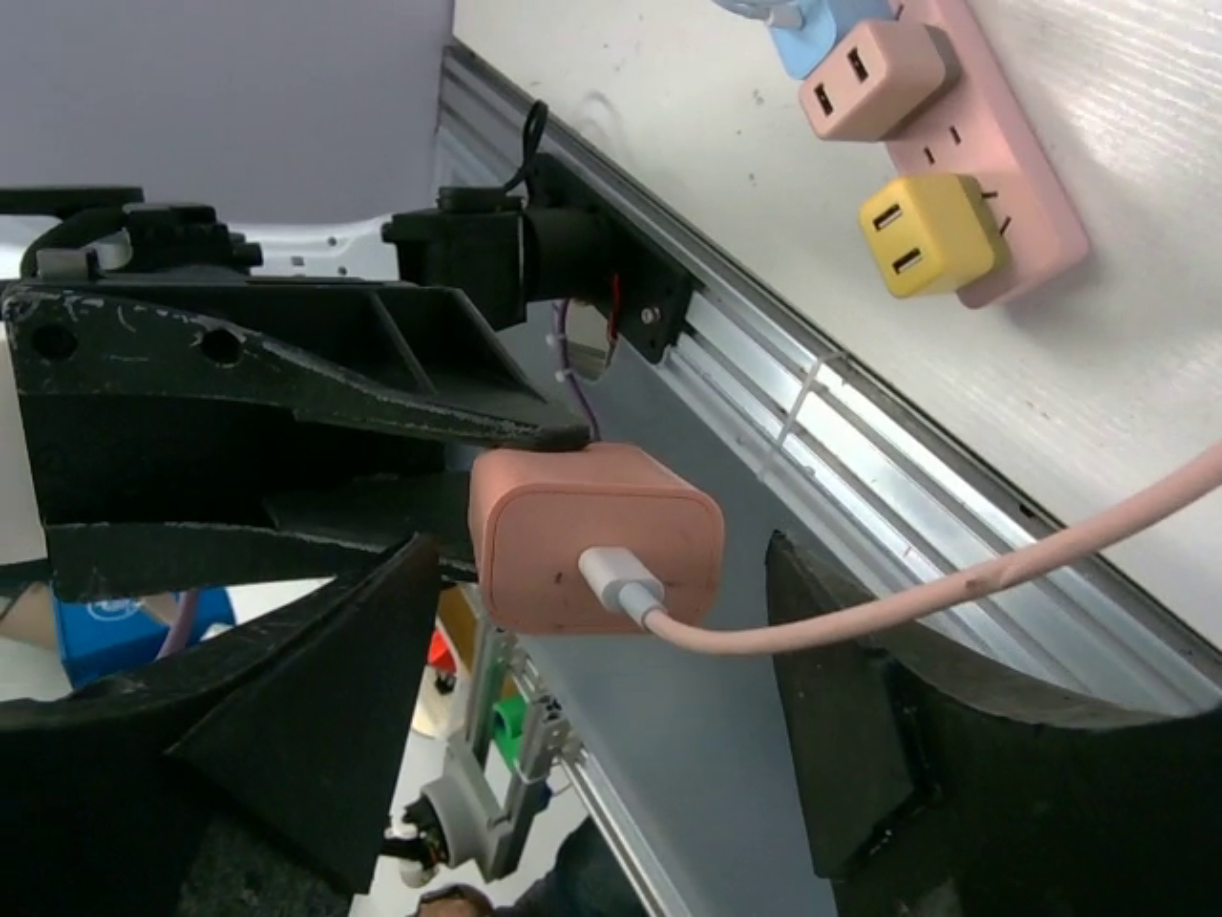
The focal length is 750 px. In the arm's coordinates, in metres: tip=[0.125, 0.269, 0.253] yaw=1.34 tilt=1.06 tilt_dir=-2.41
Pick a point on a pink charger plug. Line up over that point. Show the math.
Pink charger plug: pixel (545, 507)
Going straight down, the gripper lands at: (1160, 376)
Gap right in the image ≈ 0.010 m (measured in the arm's xy plane; from this camera angle, the point appears left of the landing spot)
Gap up in the image ≈ 0.017 m (measured in the arm's xy plane; from this camera angle, the point appears below the landing spot)
Image right, in the arm's axes = (cos(yaw), sin(yaw)) = (cos(1.34), sin(1.34)) = (0.229, 0.973)
Image up, in the arm's axes = (-sin(yaw), cos(yaw)) = (-0.973, 0.229)
Move = gap right * image right + gap up * image up = 0.010 * (0.229, 0.973) + 0.017 * (-0.973, 0.229) = (-0.014, 0.014) m
Target = tip + move = (0.125, 0.269) + (-0.014, 0.014) = (0.111, 0.283) m
Distance to move = sqrt((-0.014)^2 + 0.014^2) = 0.01980 m
Already lined up (within 0.02 m)? 0.01980 < 0.02, so yes
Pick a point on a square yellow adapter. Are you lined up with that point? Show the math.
Square yellow adapter: pixel (936, 239)
Going straight down, the gripper lands at: (1160, 376)
Gap right in the image ≈ -0.052 m
Gap up in the image ≈ 0.048 m
Image right, in the arm's axes = (cos(yaw), sin(yaw)) = (cos(1.34), sin(1.34)) = (0.229, 0.973)
Image up, in the arm's axes = (-sin(yaw), cos(yaw)) = (-0.973, 0.229)
Move = gap right * image right + gap up * image up = -0.052 * (0.229, 0.973) + 0.048 * (-0.973, 0.229) = (-0.059, -0.040) m
Target = tip + move = (0.125, 0.269) + (-0.059, -0.040) = (0.066, 0.229) m
Distance to move = sqrt((-0.059)^2 + (-0.040)^2) = 0.071 m
Lined up (within 0.02 m)? 0.071 >= 0.02, so no
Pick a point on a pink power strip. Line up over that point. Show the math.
Pink power strip: pixel (978, 134)
Going straight down, the gripper lands at: (1160, 376)
Gap right in the image ≈ -0.068 m
Gap up in the image ≈ 0.085 m
Image right, in the arm's axes = (cos(yaw), sin(yaw)) = (cos(1.34), sin(1.34)) = (0.229, 0.973)
Image up, in the arm's axes = (-sin(yaw), cos(yaw)) = (-0.973, 0.229)
Move = gap right * image right + gap up * image up = -0.068 * (0.229, 0.973) + 0.085 * (-0.973, 0.229) = (-0.098, -0.047) m
Target = tip + move = (0.125, 0.269) + (-0.098, -0.047) = (0.027, 0.222) m
Distance to move = sqrt((-0.098)^2 + (-0.047)^2) = 0.109 m
Already lined up (within 0.02 m)? 0.109 >= 0.02, so no
